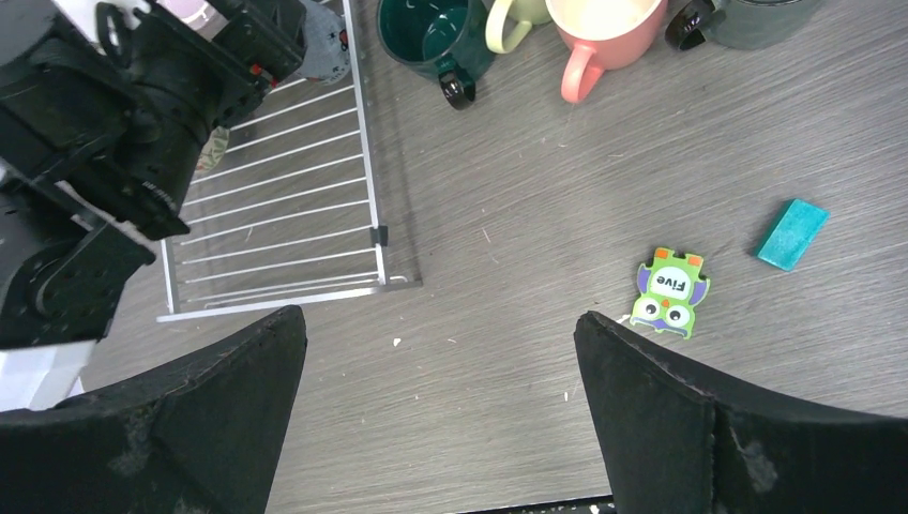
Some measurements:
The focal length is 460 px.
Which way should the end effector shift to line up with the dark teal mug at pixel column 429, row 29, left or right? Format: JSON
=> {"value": "left"}
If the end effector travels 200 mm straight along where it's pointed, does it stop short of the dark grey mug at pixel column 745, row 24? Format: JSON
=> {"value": true}
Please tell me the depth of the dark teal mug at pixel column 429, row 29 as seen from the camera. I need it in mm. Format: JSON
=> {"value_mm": 451}
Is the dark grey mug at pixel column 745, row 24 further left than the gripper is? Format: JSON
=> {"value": false}
